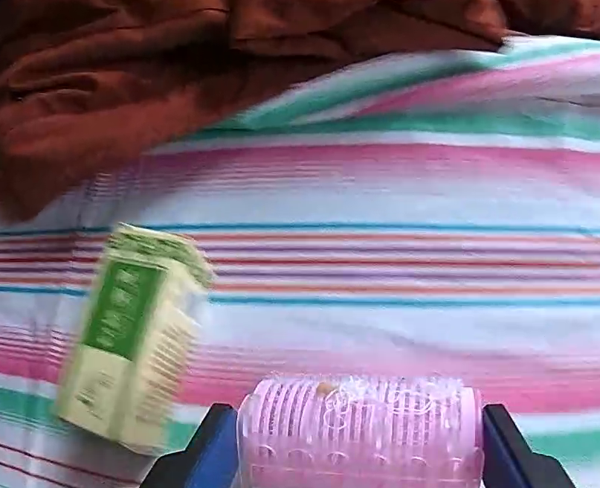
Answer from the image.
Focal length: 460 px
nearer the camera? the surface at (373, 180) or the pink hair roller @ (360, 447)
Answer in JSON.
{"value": "pink hair roller @ (360, 447)"}
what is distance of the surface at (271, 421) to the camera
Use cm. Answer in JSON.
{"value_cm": 11.3}
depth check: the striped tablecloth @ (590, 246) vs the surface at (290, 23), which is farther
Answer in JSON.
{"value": "surface at (290, 23)"}
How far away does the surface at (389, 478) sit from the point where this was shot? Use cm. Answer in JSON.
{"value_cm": 10.0}
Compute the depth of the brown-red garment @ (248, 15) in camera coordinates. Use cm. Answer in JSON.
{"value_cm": 18.3}
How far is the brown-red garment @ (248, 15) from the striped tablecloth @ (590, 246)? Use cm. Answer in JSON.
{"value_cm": 17.1}
